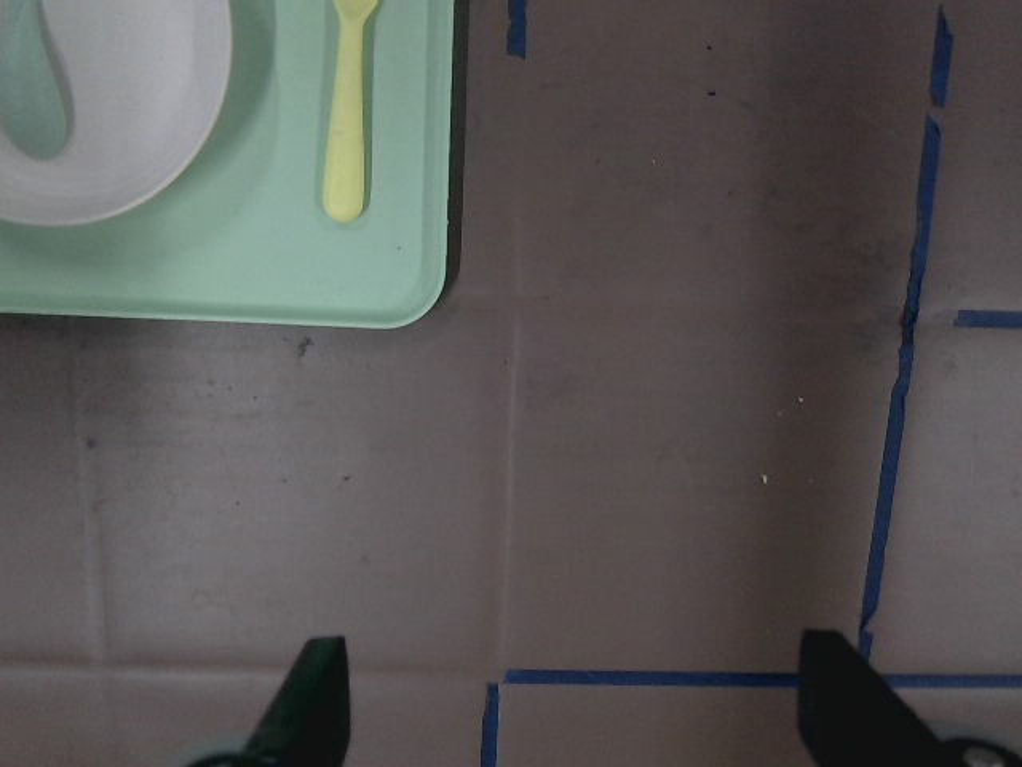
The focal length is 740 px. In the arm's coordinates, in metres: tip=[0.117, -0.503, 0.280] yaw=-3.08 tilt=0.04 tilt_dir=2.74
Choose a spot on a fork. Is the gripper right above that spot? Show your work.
Fork: pixel (345, 143)
Where the gripper would land: (520, 425)
Gap right in the image ~ -0.091 m
Gap up in the image ~ 0.162 m
Image right, in the arm's axes = (cos(yaw), sin(yaw)) = (cos(-3.08), sin(-3.08)) = (-0.998, -0.062)
Image up, in the arm's axes = (-sin(yaw), cos(yaw)) = (0.062, -0.998)
Move = gap right * image right + gap up * image up = -0.091 * (-0.998, -0.062) + 0.162 * (0.062, -0.998) = (0.101, -0.156) m
Goal = tip + move = (0.117, -0.503) + (0.101, -0.156) = (0.218, -0.659) m
Length of the move = sqrt(0.101**2 + (-0.156)**2) = 0.186 m
Lined up (within 0.02 m)? 0.186 >= 0.02, so no
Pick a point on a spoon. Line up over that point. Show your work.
Spoon: pixel (34, 104)
Where the gripper would land: (520, 425)
Gap right in the image ~ -0.255 m
Gap up in the image ~ 0.185 m
Image right, in the arm's axes = (cos(yaw), sin(yaw)) = (cos(-3.08), sin(-3.08)) = (-0.998, -0.062)
Image up, in the arm's axes = (-sin(yaw), cos(yaw)) = (0.062, -0.998)
Move = gap right * image right + gap up * image up = -0.255 * (-0.998, -0.062) + 0.185 * (0.062, -0.998) = (0.266, -0.169) m
Goal = tip + move = (0.117, -0.503) + (0.266, -0.169) = (0.383, -0.672) m
Length of the move = sqrt(0.266**2 + (-0.169)**2) = 0.315 m
Already lined up (within 0.02 m)? 0.315 >= 0.02, so no
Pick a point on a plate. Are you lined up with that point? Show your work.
Plate: pixel (144, 67)
Where the gripper would land: (520, 425)
Gap right in the image ~ -0.196 m
Gap up in the image ~ 0.202 m
Image right, in the arm's axes = (cos(yaw), sin(yaw)) = (cos(-3.08), sin(-3.08)) = (-0.998, -0.062)
Image up, in the arm's axes = (-sin(yaw), cos(yaw)) = (0.062, -0.998)
Move = gap right * image right + gap up * image up = -0.196 * (-0.998, -0.062) + 0.202 * (0.062, -0.998) = (0.208, -0.189) m
Goal = tip + move = (0.117, -0.503) + (0.208, -0.189) = (0.325, -0.692) m
Length of the move = sqrt(0.208**2 + (-0.189)**2) = 0.281 m
Lined up (within 0.02 m)? 0.281 >= 0.02, so no
